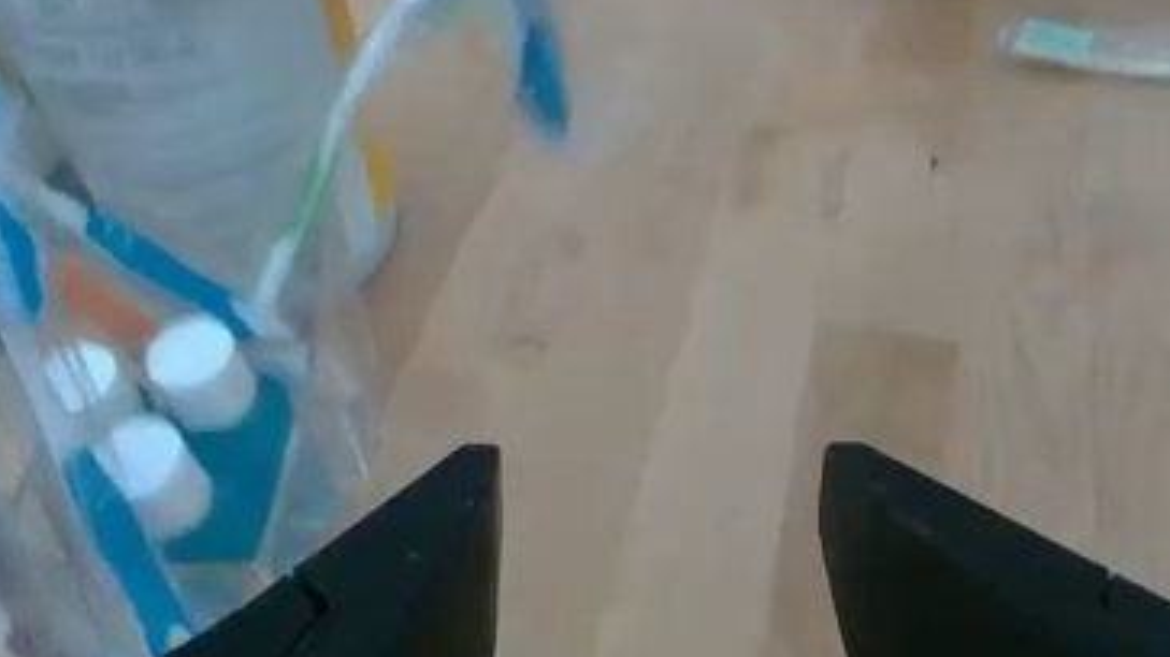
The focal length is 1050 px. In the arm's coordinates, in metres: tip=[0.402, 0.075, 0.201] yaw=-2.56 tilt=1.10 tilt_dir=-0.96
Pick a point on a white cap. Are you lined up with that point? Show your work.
White cap: at (198, 365)
Spot straight below the gripper: below the image
Offset right in the image ≈ -0.107 m
Offset up in the image ≈ 0.105 m
Image right, in the arm's axes = (cos(yaw), sin(yaw)) = (cos(-2.56), sin(-2.56)) = (-0.836, -0.549)
Image up, in the arm's axes = (-sin(yaw), cos(yaw)) = (0.549, -0.836)
Move = offset right × image right + offset up × image up = -0.107 × (-0.836, -0.549) + 0.105 × (0.549, -0.836) = (0.147, -0.029) m
Target = tip + move = (0.402, 0.075) + (0.147, -0.029) = (0.549, 0.046) m
Distance to move = √(0.147² + (-0.029)²) = 0.150 m
Lined up (within 0.02 m)? 0.150 ≥ 0.02, so no
